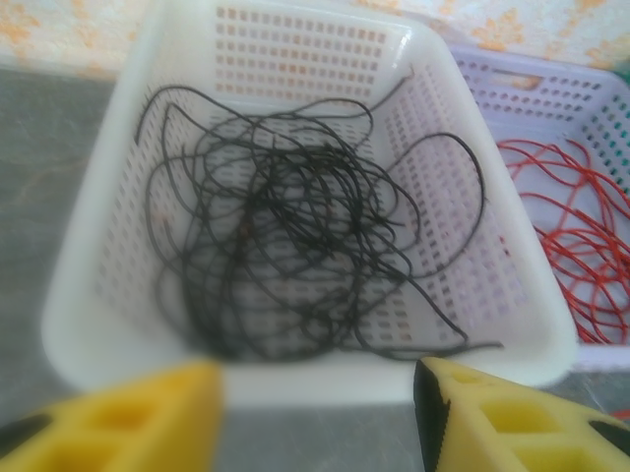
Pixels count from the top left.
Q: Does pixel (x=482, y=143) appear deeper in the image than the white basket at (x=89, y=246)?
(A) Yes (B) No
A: (A)
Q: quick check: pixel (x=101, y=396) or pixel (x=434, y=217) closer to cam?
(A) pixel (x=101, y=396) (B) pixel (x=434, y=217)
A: (A)
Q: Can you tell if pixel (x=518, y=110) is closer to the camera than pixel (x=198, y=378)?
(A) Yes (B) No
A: (B)
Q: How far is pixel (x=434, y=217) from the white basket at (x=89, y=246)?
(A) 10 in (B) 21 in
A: (A)
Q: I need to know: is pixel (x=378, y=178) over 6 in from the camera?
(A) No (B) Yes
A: (B)
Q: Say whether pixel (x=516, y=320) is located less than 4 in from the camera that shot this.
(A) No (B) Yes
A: (A)
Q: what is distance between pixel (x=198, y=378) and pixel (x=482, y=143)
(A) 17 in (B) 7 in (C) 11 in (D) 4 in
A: (C)
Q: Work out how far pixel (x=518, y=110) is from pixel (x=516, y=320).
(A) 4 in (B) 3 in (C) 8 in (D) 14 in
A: (D)
